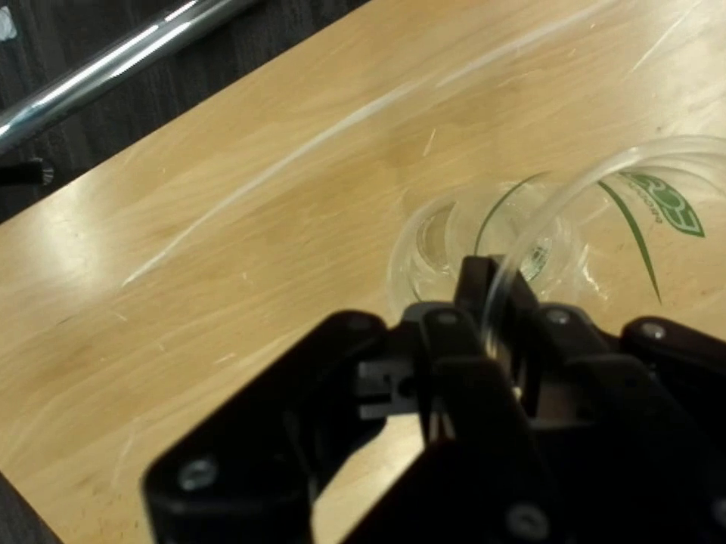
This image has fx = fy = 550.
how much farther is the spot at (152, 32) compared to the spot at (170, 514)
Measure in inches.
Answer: 11 in
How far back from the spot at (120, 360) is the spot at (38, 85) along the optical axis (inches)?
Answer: 32 in
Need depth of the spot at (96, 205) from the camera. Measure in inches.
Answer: 15 in
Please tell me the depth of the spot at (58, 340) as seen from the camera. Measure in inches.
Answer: 16 in
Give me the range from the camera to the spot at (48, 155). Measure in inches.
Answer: 49 in
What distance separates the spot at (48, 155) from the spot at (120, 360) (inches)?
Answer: 40 in
